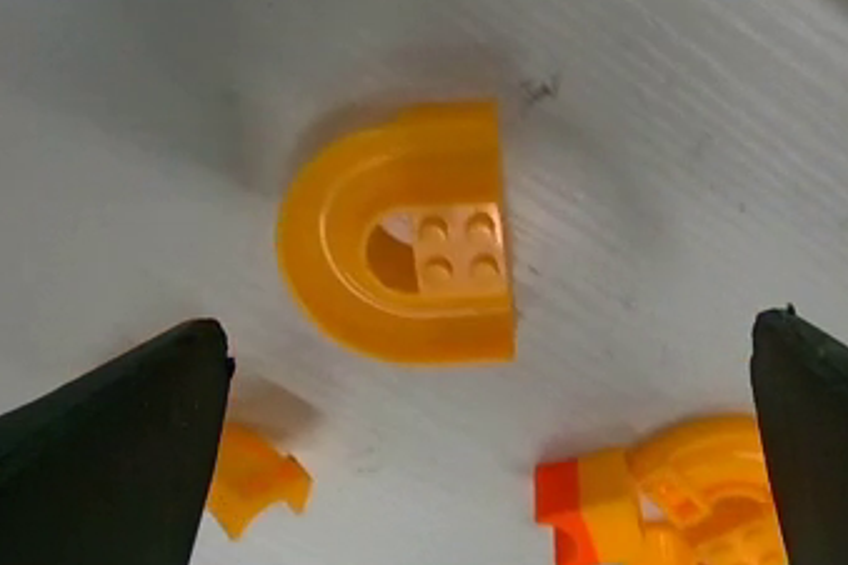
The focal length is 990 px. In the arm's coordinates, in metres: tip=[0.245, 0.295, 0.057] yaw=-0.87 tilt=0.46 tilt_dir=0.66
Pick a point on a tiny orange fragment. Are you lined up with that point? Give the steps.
Tiny orange fragment: pixel (256, 478)
Going straight down, the gripper lands at: (490, 265)
Offset right in the picture ≈ -0.045 m
Offset up in the picture ≈ -0.043 m
Picture right, in the arm's axes = (cos(yaw), sin(yaw)) = (cos(-0.87), sin(-0.87)) = (0.645, -0.764)
Picture up, in the arm's axes = (-sin(yaw), cos(yaw)) = (0.764, 0.645)
Move = offset right × picture right + offset up × picture up = -0.045 × (0.645, -0.764) + (-0.043) × (0.764, 0.645) = (-0.062, 0.007) m
Goal = tip + move = (0.245, 0.295) + (-0.062, 0.007) = (0.183, 0.302) m
Length of the move = √((-0.062)² + 0.007²) = 0.062 m
Lined up (within 0.02 m)? 0.062 ≥ 0.02, so no
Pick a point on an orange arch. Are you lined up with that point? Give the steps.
Orange arch: pixel (406, 228)
Going straight down, the gripper lands at: (490, 265)
Offset right in the picture ≈ -0.015 m
Offset up in the picture ≈ 0.006 m
Picture right, in the arm's axes = (cos(yaw), sin(yaw)) = (cos(-0.87), sin(-0.87)) = (0.645, -0.764)
Picture up, in the arm's axes = (-sin(yaw), cos(yaw)) = (0.764, 0.645)
Move = offset right × picture right + offset up × picture up = -0.015 × (0.645, -0.764) + 0.006 × (0.764, 0.645) = (-0.005, 0.015) m
Goal = tip + move = (0.245, 0.295) + (-0.005, 0.015) = (0.240, 0.310) m
Length of the move = √((-0.005)² + 0.015²) = 0.016 m
Lined up (within 0.02 m)? 0.016 < 0.02, so yes
